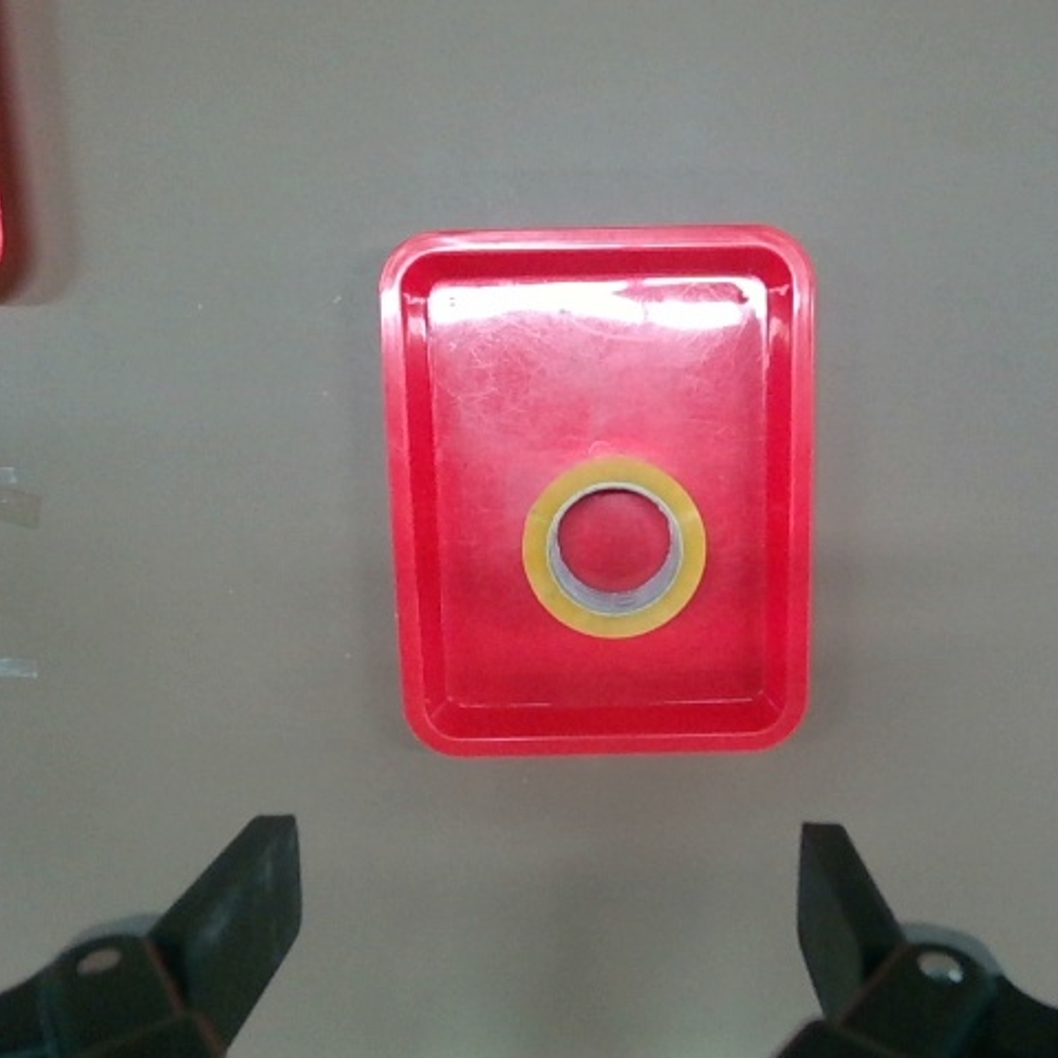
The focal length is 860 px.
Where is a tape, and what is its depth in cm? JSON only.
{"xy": [611, 616], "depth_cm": 52.5}
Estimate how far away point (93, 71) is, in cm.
52.0
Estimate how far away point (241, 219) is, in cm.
53.4
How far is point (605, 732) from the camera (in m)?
0.560
